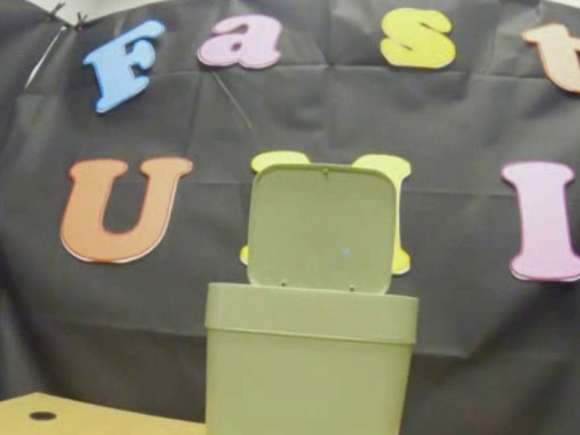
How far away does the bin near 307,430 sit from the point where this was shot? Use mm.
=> 334 mm or so.
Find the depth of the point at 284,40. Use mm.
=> Depth: 1113 mm.
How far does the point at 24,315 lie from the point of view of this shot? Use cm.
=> Depth: 87.2 cm.
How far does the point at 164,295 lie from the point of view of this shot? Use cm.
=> Estimated at 86.6 cm.
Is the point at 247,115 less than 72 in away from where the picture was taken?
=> yes
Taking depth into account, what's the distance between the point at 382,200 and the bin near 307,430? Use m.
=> The distance is about 0.351 m.
